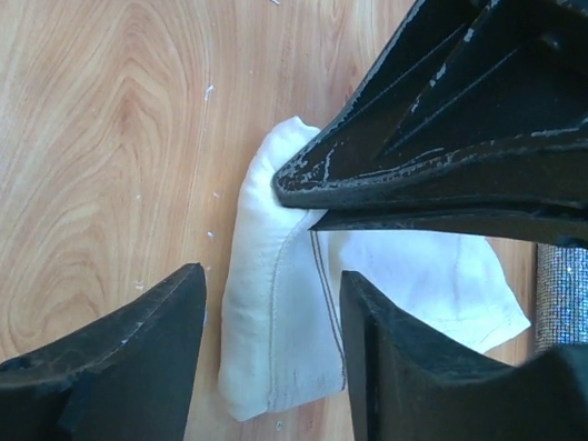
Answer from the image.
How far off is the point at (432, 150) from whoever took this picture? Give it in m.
Approx. 0.112 meters.

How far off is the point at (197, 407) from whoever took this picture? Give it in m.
Approx. 0.158 meters.

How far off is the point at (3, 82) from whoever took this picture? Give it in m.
Approx. 0.132 meters.

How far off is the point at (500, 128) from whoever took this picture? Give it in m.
Approx. 0.103 meters.

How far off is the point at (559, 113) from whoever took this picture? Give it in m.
Approx. 0.093 meters.

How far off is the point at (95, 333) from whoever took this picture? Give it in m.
Approx. 0.091 meters.

